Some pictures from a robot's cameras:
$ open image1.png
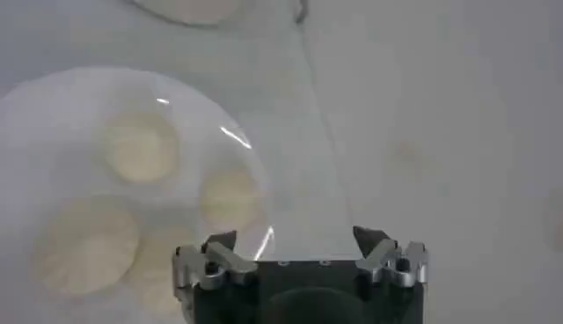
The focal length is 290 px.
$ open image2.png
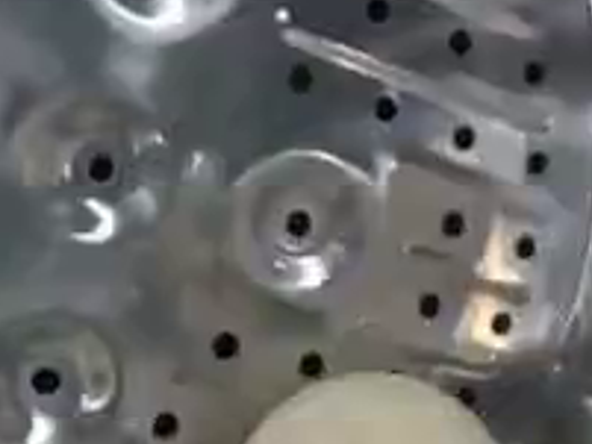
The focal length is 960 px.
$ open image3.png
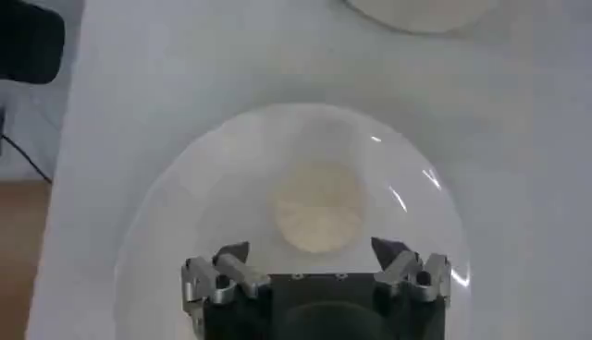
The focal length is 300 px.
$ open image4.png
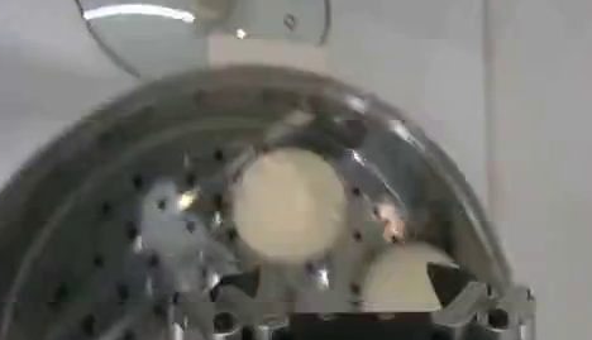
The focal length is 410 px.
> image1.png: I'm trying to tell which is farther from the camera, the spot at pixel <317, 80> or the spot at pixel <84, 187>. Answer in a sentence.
The farther one is the spot at pixel <317, 80>.
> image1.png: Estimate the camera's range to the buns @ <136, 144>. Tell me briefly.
31.4 cm.
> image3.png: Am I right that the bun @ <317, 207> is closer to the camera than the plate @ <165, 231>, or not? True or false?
false
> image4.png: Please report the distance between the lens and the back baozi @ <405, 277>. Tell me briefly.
Maybe 26.1 cm.
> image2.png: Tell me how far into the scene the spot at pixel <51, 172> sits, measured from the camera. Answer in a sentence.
Its depth is about 22.2 cm.
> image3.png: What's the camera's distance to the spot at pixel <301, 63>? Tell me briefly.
Roughly 28.8 cm from the viewpoint.
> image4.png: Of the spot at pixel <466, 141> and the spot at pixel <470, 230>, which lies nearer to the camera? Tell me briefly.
the spot at pixel <470, 230>
